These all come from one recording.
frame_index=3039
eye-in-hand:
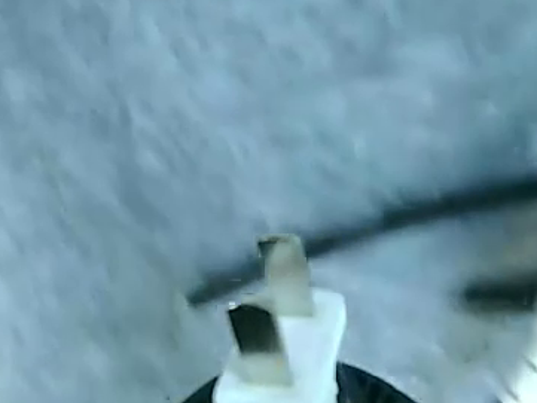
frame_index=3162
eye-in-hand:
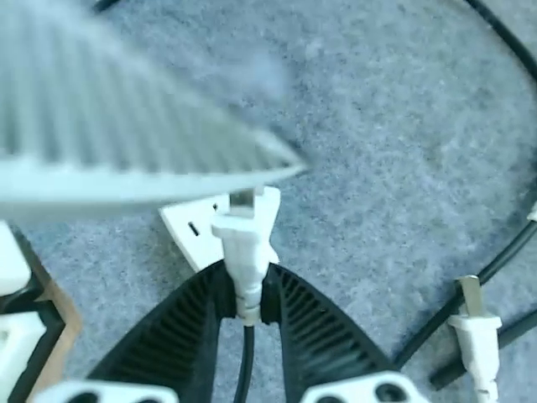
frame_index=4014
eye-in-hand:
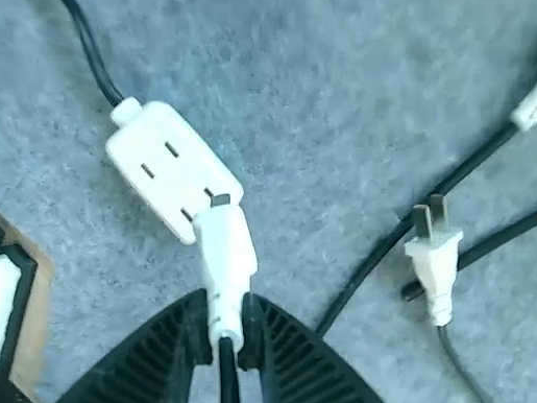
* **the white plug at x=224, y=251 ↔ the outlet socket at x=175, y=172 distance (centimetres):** 5
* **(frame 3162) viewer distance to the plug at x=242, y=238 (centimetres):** 10
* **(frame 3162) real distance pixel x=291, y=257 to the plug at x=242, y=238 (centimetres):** 7
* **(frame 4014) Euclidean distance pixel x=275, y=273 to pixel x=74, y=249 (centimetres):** 8
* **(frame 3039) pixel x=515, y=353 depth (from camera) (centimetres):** 13
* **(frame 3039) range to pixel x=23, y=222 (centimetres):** 15
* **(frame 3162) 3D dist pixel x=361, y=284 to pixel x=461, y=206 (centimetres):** 6
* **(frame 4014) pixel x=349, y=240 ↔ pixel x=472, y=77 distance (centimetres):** 8
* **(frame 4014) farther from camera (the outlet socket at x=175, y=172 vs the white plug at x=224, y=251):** outlet socket
